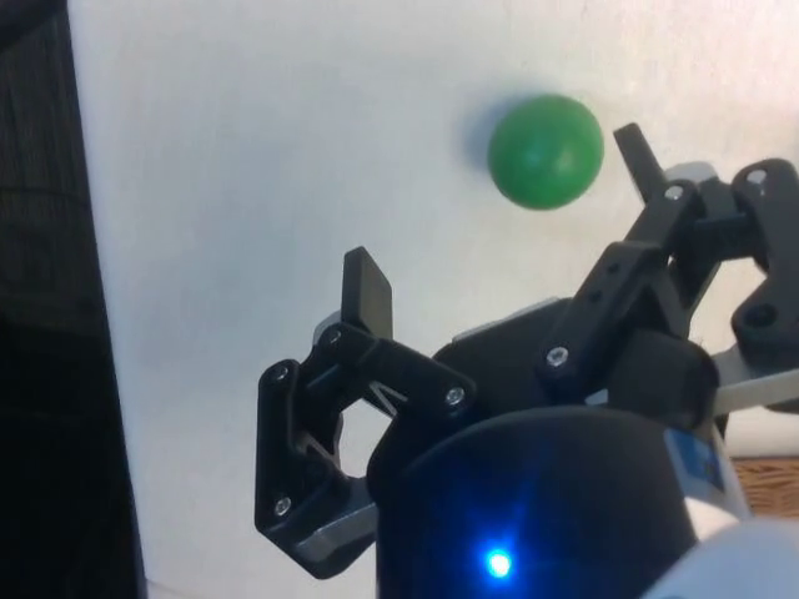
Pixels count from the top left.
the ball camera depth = 27.6 cm
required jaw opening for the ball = 4.3 cm
